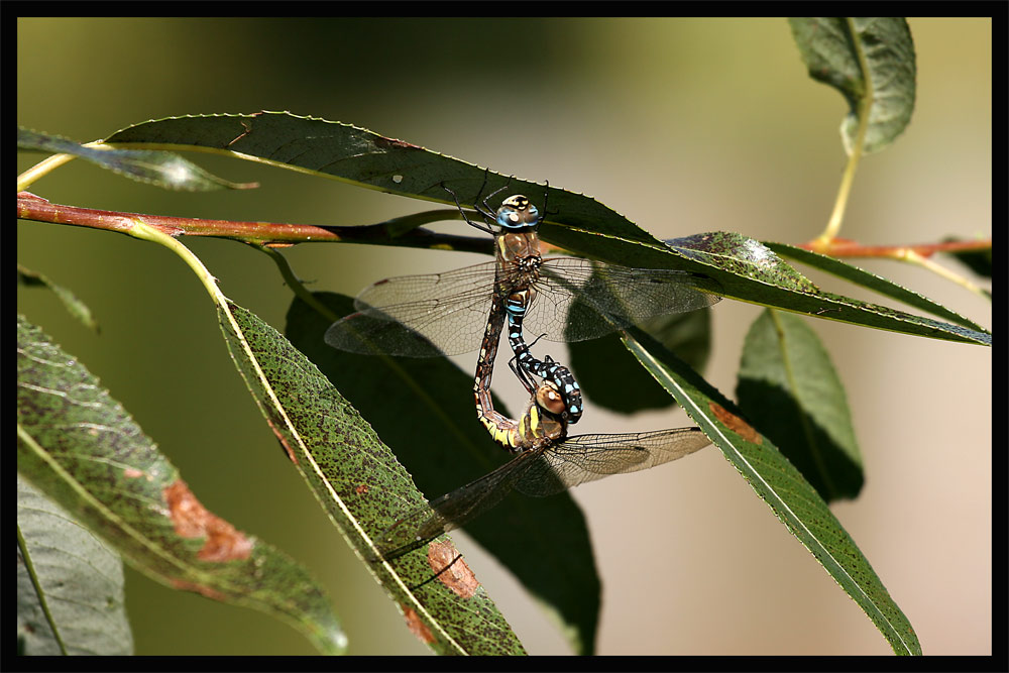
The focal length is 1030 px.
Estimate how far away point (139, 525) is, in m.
0.167
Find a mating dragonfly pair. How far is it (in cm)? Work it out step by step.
Pixel: (546, 379)
Edge pixels: (391, 558), (582, 261)
Apparent size = sqrt((582 - 391)**2 + (558 - 261)**2) = 353 px
Physical size ~ 8.4 cm
Distance from the camera = focal length * physical size / apparent size = 1030 * 8.4 / 353 = 24.5 cm
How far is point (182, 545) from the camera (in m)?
0.167
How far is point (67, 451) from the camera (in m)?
0.170
